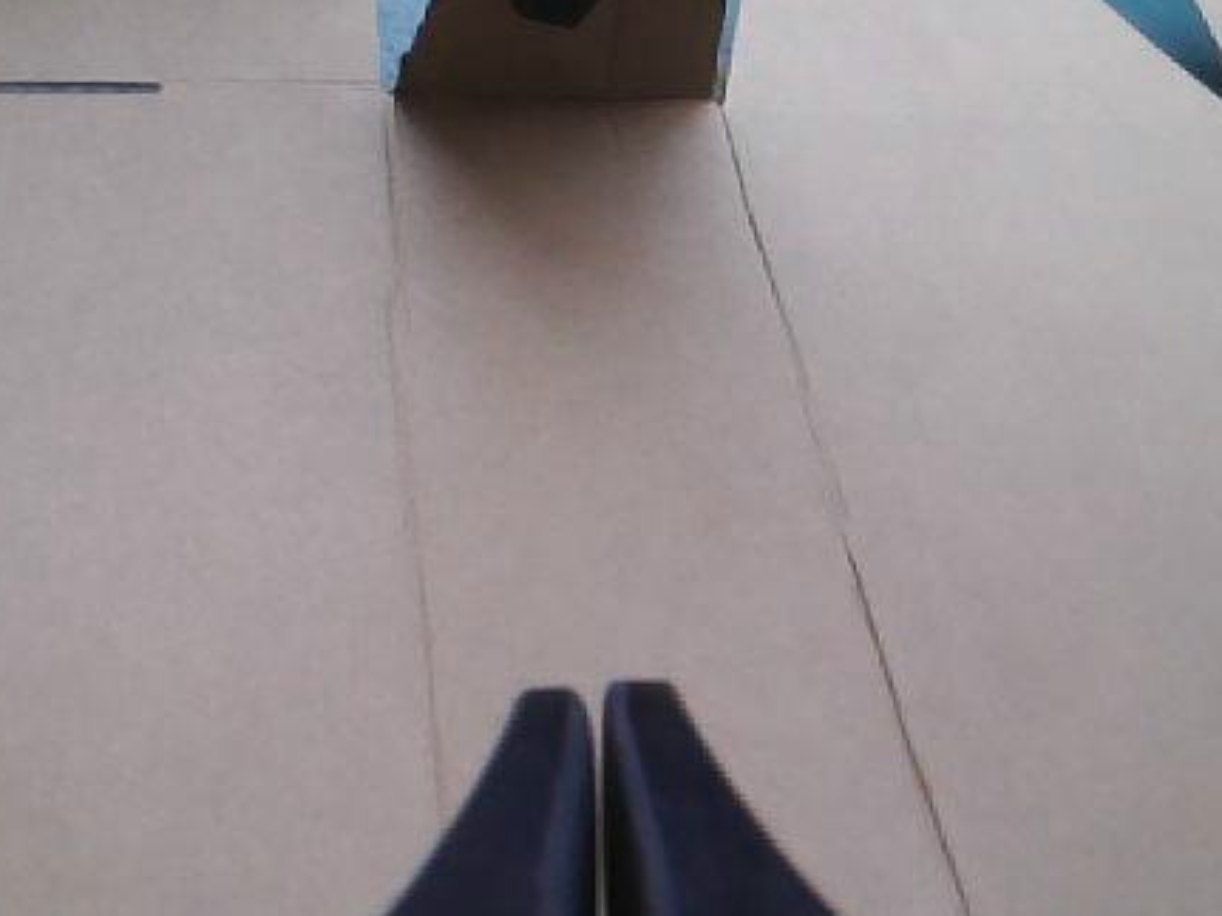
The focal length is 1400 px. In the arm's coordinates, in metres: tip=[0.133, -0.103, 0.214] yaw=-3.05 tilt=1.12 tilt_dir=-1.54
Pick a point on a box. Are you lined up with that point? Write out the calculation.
Box: pixel (117, 463)
Spot straight below the gripper: below the image
Error right in the image: about -0.093 m
Error up in the image: about 0.166 m
Image right, in the arm's axes = (cos(yaw), sin(yaw)) = (cos(-3.05), sin(-3.05)) = (-0.996, -0.091)
Image up, in the arm's axes = (-sin(yaw), cos(yaw)) = (0.091, -0.996)
Move = error right * image right + error up * image up = -0.093 * (-0.996, -0.091) + 0.166 * (0.091, -0.996) = (0.108, -0.157) m
New position = tip + move = (0.133, -0.103) + (0.108, -0.157) = (0.241, -0.260) m
Length of the move = sqrt(0.108^2 + (-0.157)^2) = 0.191 m
Lined up (within 0.02 m)? 0.191 >= 0.02, so no
